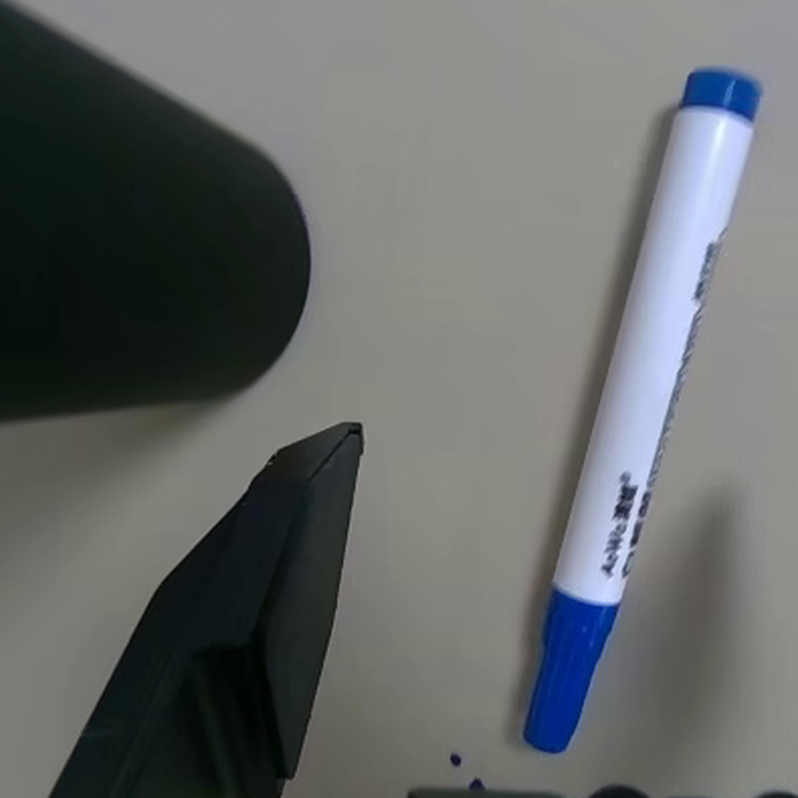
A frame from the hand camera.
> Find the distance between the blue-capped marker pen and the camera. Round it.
14 cm.
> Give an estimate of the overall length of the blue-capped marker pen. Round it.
13 cm.
